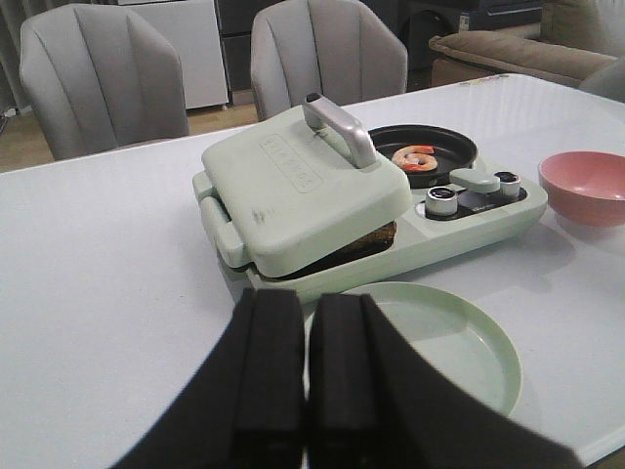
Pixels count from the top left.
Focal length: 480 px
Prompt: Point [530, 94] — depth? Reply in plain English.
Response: Close to 1.023 meters.

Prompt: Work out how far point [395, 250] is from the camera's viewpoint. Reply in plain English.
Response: The camera is 0.472 meters from point [395, 250].

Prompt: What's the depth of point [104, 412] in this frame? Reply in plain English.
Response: Looks like 0.399 meters.

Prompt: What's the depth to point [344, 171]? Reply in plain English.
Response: I'd estimate 0.478 meters.

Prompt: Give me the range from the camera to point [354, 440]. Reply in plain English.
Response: I'd say 0.077 meters.

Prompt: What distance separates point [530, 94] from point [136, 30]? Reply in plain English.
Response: Roughly 1.259 meters in a straight line.

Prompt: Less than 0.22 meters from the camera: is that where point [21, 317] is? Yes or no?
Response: no

